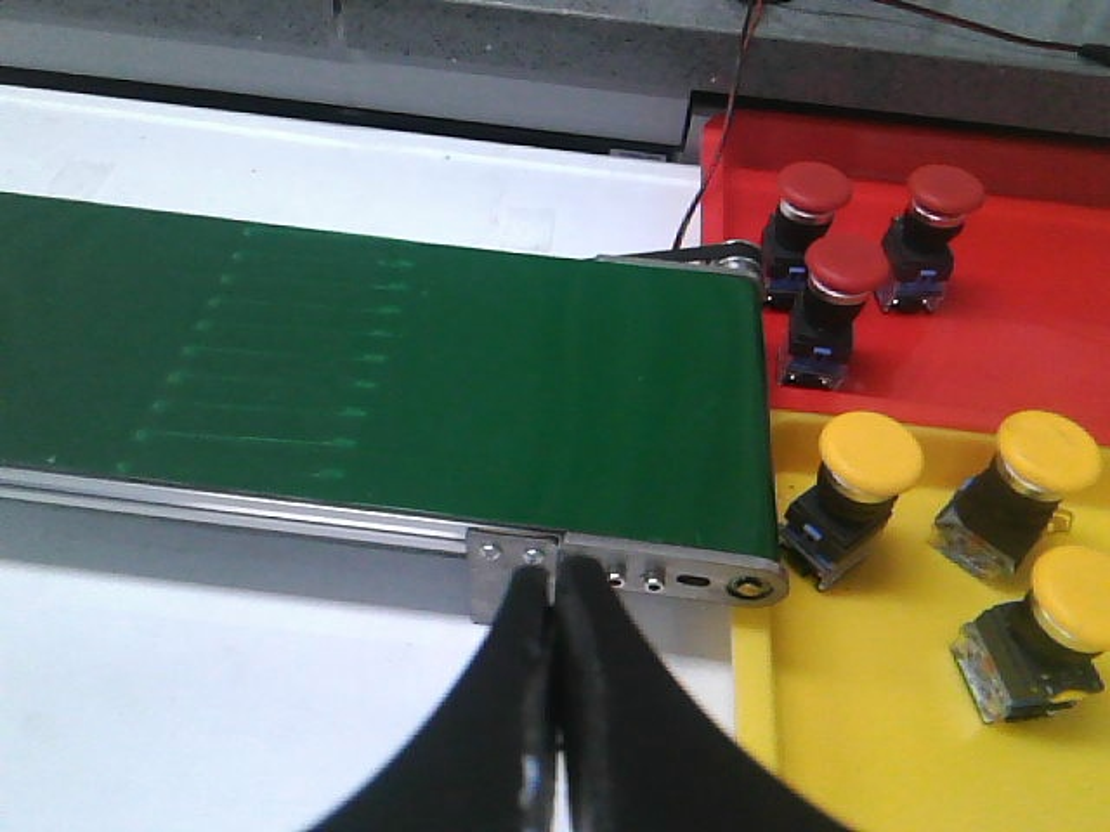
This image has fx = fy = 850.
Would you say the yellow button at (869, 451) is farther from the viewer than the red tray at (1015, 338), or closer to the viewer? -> Closer
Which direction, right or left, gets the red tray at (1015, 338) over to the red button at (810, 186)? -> Left
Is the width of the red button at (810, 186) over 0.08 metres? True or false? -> False
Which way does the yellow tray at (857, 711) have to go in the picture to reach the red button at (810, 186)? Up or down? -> Up
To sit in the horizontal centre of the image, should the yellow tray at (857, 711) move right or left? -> Left
